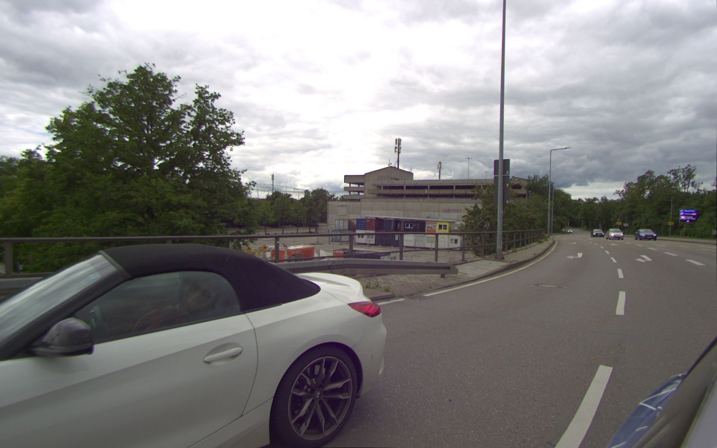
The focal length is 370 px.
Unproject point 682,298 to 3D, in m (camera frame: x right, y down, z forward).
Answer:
(6.80, 1.57, 7.66)

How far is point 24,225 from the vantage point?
1879 cm

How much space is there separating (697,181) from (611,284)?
96.9 m

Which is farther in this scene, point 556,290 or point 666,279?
point 666,279

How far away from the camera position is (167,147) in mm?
16307

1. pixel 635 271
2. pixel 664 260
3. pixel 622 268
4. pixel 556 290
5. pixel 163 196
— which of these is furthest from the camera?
pixel 664 260

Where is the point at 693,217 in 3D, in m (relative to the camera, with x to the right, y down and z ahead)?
(63.35, -0.31, 69.17)

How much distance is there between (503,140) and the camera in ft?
47.1

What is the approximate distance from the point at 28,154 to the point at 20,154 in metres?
0.55

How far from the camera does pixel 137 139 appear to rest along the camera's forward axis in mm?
16263

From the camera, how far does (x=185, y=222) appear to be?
13.9 metres

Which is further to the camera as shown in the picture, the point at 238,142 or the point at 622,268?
the point at 238,142

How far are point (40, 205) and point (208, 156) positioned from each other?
9224 millimetres

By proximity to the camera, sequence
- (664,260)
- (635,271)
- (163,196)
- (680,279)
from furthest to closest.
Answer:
1. (664,260)
2. (163,196)
3. (635,271)
4. (680,279)

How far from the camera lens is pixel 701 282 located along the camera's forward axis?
10.1 meters

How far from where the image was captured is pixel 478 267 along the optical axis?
1229 cm

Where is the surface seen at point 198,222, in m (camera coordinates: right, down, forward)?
(-6.77, 0.11, 16.15)

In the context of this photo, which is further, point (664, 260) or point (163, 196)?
point (664, 260)

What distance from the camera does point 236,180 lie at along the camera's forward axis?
67.1 feet

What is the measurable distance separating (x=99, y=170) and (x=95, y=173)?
33 cm

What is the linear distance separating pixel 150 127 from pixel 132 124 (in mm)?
2884

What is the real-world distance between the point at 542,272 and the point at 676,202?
92374 millimetres

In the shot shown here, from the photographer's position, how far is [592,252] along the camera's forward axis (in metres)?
20.9
